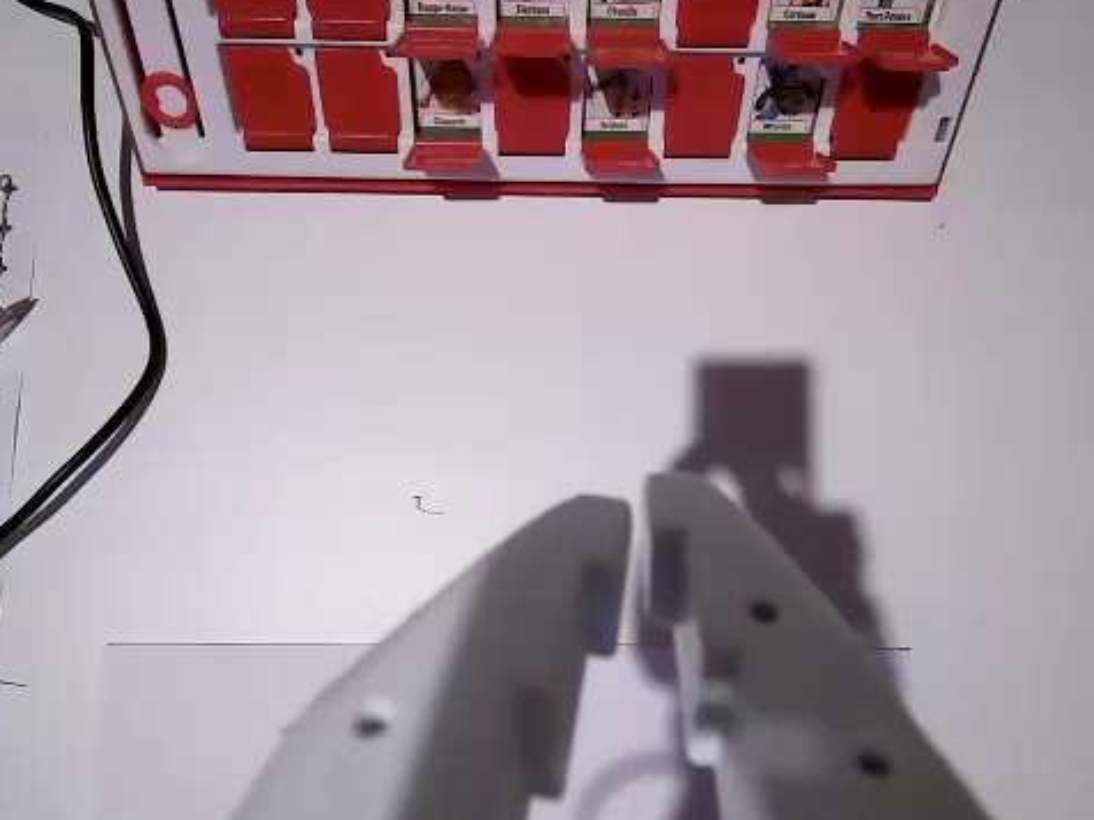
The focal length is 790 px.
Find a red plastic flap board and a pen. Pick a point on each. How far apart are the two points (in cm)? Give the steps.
Red plastic flap board: pixel (272, 97), depth ≈ 29.3 cm
Pen: pixel (5, 322), depth ≈ 30.9 cm
Difference in the image plane ≈ 13.5 cm
Depth difference = 30.9 - 29.3 = 1.6 cm
Straight-line distance = sqrt(difference in the image plane^2 + depth difference^2) = sqrt(13.5^2 + 1.6^2) = 13.6 cm
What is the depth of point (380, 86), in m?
0.29
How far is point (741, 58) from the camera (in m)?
0.29
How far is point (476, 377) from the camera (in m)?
0.31
